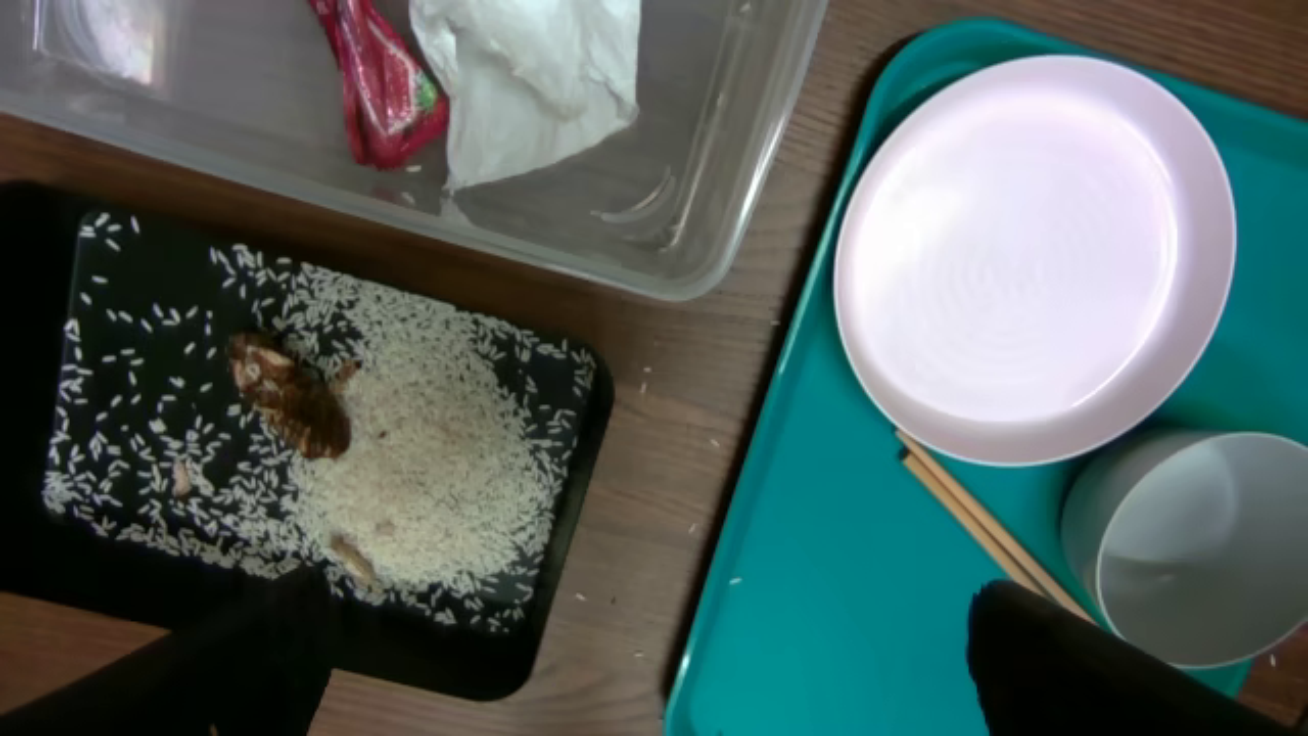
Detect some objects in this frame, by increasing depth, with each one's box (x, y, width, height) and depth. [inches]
1. white crumpled tissue: [411, 0, 231, 190]; 10.7 in
2. red candy wrapper: [309, 0, 141, 170]; 10.9 in
3. clear plastic container: [0, 0, 826, 301]; 11.6 in
4. white plate: [834, 55, 402, 409]; 12.6 in
5. black tray: [0, 184, 613, 515]; 12.9 in
6. wooden chopsticks: [895, 429, 202, 197]; 13.8 in
7. white cup: [1061, 431, 247, 238]; 14.0 in
8. teal tray: [664, 20, 644, 716]; 14.1 in

